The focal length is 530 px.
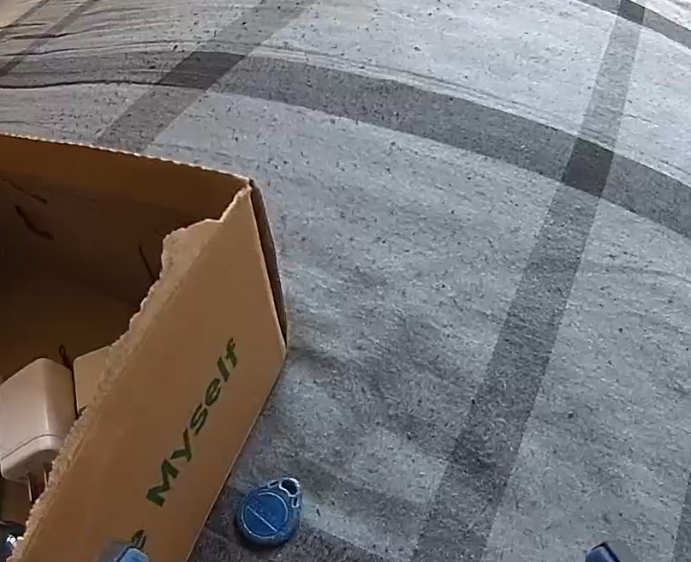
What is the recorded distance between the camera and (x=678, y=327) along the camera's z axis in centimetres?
24.9

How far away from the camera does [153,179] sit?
0.608 feet

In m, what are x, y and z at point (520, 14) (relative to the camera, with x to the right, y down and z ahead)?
(0.160, -0.266, 0.445)

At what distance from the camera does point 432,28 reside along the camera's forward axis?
0.43 metres

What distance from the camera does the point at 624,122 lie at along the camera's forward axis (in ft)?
1.15

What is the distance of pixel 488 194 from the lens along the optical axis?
30.7cm

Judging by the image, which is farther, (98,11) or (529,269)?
(98,11)

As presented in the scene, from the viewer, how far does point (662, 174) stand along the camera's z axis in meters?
0.32

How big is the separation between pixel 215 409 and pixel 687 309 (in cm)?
25.4

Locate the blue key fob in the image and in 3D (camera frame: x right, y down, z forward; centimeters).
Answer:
[270,511], at (-3.3, 9.7, 20.7)

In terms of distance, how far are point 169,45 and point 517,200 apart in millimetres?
344

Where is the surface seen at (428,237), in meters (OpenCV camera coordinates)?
(0.045, -0.025, 0.290)

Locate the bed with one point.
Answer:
(552, 229)

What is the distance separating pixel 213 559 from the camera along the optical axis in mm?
198

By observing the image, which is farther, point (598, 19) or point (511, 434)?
point (598, 19)

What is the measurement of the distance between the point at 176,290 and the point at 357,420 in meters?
0.12

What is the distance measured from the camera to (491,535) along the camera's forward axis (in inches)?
7.71

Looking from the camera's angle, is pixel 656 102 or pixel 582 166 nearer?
pixel 582 166

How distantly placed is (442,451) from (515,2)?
45.0 centimetres
